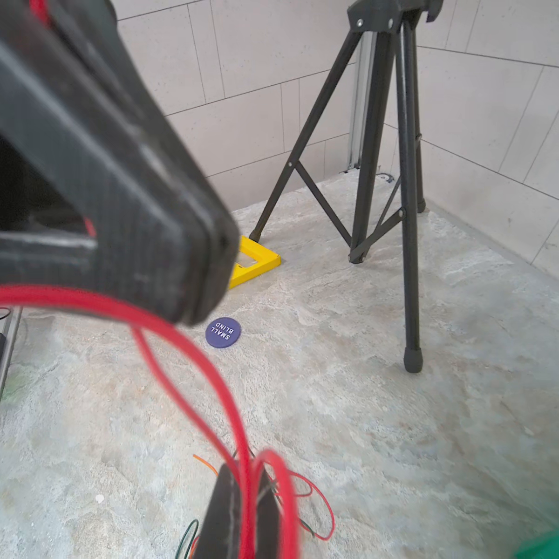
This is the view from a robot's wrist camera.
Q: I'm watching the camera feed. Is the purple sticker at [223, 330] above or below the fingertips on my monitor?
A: above
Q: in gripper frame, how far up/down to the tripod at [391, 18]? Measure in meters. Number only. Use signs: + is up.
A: 0.166
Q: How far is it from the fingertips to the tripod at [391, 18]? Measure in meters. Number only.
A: 0.344
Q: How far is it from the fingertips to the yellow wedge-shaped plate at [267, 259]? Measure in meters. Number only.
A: 0.432
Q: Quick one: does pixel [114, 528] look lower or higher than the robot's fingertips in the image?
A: lower
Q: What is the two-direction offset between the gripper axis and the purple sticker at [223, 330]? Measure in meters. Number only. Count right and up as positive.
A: (-0.026, -0.150)
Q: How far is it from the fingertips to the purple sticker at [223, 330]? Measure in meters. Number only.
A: 0.346
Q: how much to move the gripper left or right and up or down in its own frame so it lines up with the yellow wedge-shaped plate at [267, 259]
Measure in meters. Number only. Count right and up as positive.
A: (0.041, -0.091)
